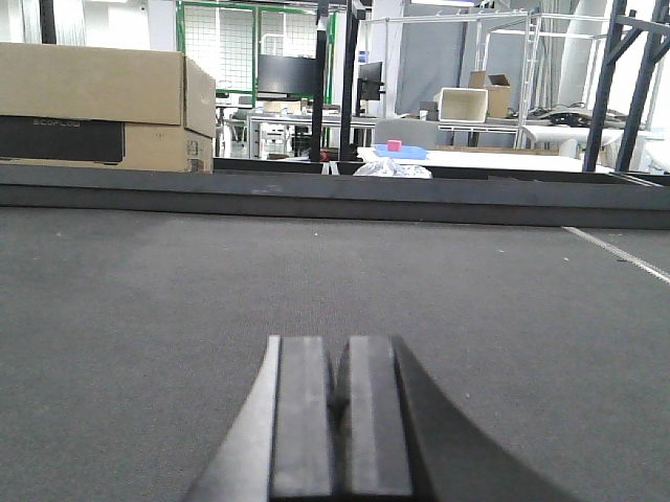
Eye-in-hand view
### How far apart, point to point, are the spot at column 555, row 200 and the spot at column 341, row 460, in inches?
40.9 inches

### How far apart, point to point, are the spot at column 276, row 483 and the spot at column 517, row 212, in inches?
39.4 inches

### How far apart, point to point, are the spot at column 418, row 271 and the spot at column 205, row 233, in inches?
13.9 inches

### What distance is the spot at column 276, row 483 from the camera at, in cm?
7.5 centimetres

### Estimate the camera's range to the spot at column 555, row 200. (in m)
1.020 metres

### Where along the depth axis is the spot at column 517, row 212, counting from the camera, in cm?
100.5 centimetres

